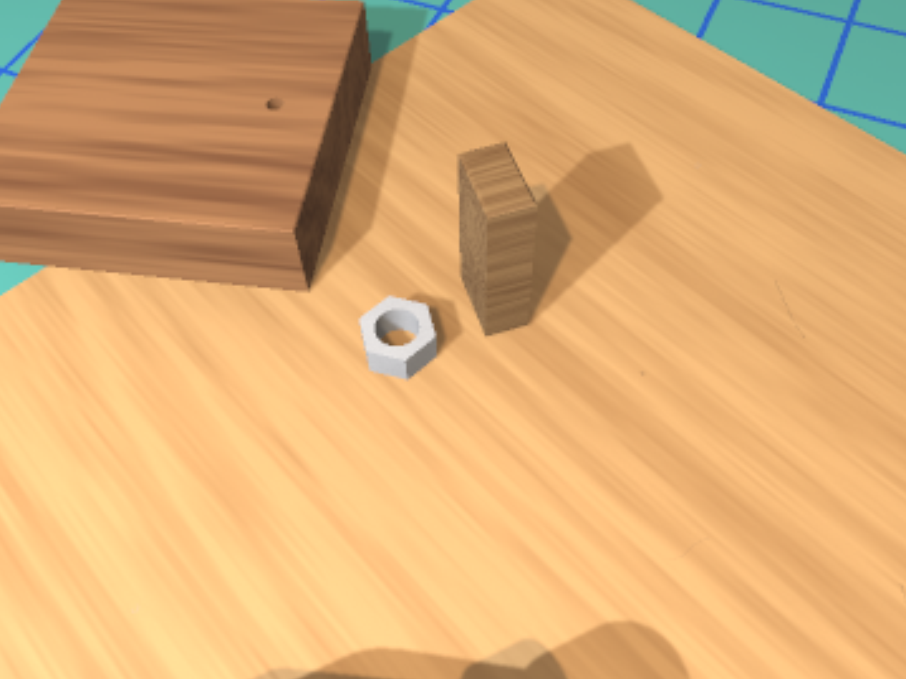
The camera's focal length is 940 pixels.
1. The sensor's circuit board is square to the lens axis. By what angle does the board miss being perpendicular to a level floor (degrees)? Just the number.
56
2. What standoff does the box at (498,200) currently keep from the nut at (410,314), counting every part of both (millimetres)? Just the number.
14
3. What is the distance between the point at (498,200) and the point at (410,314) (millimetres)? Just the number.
49
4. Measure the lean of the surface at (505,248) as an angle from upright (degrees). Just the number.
0
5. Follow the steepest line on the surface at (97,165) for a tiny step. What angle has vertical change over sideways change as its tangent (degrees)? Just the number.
0
